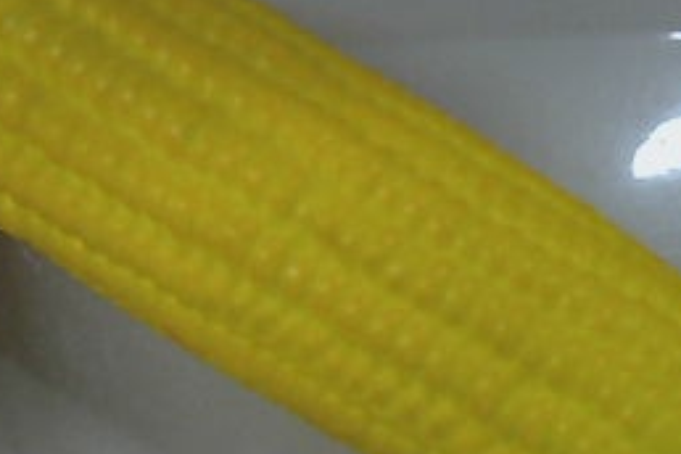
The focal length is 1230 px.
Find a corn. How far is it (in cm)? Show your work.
Pixel: (122, 109)
Opposite edges: (325, 429), (495, 149)
Apparent span = √((495 - 325)² + (429 - 149)²) = 328 px
Real span ≈ 4.4 cm
Depth = focal length × real span / apparent span = 1230 × 4.4 / 328 = 16.5 cm
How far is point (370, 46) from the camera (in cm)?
21.3
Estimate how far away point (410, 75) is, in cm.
21.1
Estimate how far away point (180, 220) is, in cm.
16.1
